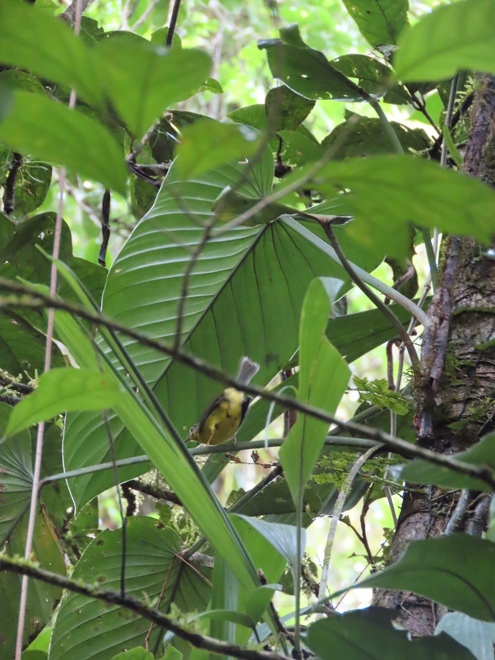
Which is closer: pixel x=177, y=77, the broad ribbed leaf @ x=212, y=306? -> pixel x=177, y=77
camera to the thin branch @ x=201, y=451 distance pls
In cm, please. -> approximately 98.9 cm
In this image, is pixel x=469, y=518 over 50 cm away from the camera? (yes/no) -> yes
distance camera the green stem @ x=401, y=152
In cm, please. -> approximately 106.6 cm
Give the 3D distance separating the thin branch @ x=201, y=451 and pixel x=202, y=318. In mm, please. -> approximately 186 mm
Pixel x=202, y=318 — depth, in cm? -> approximately 110.4 cm
